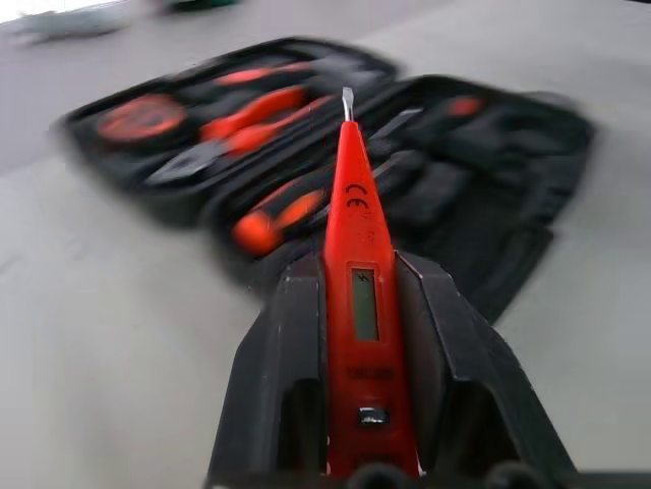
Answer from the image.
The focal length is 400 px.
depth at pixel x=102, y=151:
0.234 metres.
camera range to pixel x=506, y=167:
0.241 metres.
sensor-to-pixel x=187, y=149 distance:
0.243 metres.
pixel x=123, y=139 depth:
0.241 metres.
